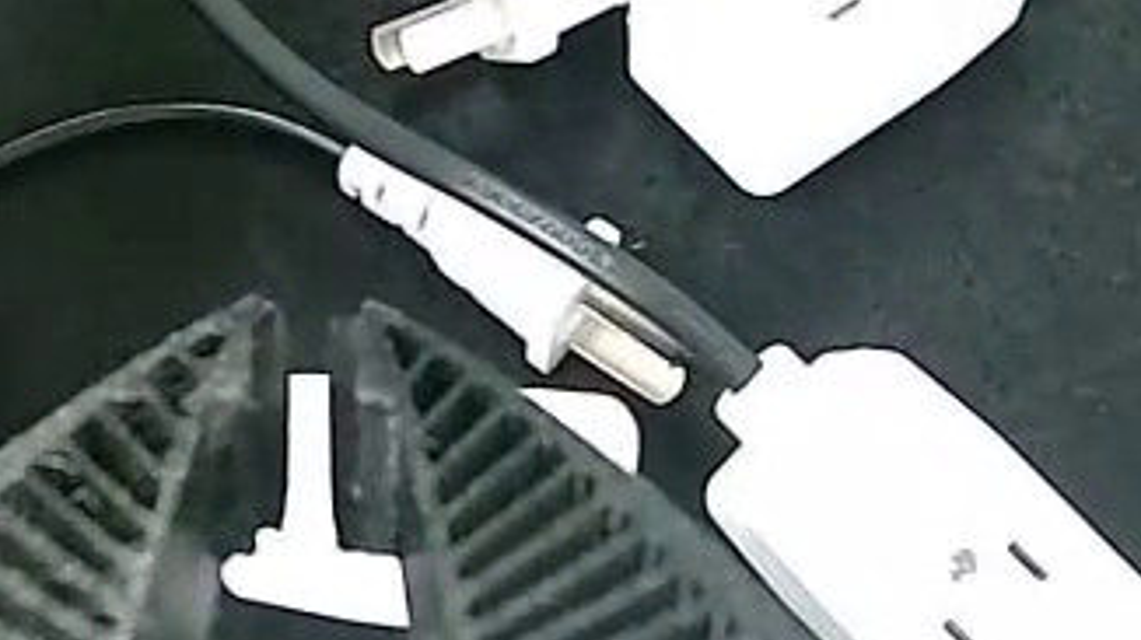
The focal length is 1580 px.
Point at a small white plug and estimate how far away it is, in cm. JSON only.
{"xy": [530, 288], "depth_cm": 20.0}
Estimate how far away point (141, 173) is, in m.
0.220
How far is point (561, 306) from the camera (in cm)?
19.9
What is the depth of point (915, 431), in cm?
18.7
